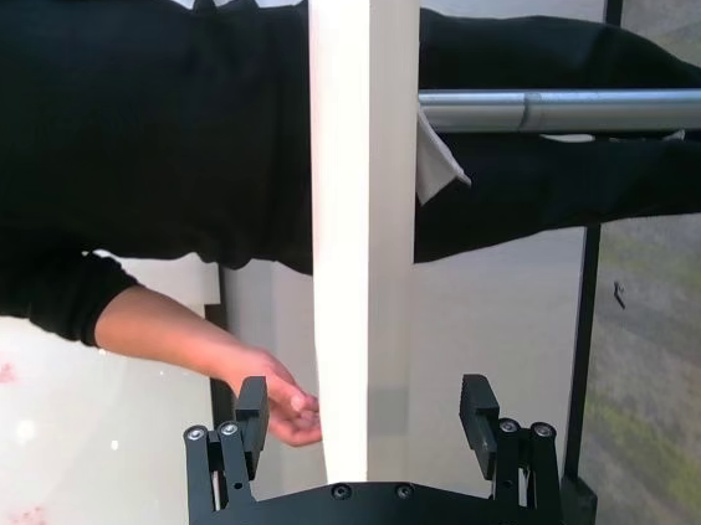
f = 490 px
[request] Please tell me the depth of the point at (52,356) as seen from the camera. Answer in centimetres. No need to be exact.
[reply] 118 centimetres
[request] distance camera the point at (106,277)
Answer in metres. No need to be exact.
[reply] 0.61 metres
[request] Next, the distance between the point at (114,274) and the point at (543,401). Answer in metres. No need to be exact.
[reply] 1.24 metres
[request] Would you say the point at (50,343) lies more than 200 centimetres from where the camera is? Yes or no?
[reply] No
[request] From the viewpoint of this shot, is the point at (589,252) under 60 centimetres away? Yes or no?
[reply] No
